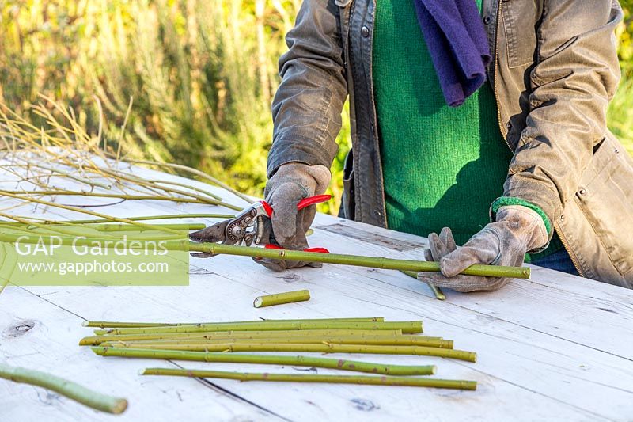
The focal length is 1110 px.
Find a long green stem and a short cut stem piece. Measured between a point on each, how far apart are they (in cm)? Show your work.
Long green stem: at (313, 348), depth ≈ 114.8 cm
Short cut stem piece: at (266, 359), depth ≈ 111.9 cm
Offset in the image plane ≈ 4.9 cm
Depth offset = 114.8 − 111.9 = 2.9 cm
Total distance = √(offset in the image plane² + depth offset²) = √(4.9² + 2.9²) = 5.7 cm
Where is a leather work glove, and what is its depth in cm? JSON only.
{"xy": [486, 249], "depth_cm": 134.6}
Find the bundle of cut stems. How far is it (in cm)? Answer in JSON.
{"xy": [282, 343], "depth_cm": 115.4}
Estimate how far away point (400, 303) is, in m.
1.31
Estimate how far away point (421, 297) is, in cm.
134.0
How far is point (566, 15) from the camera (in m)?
1.52
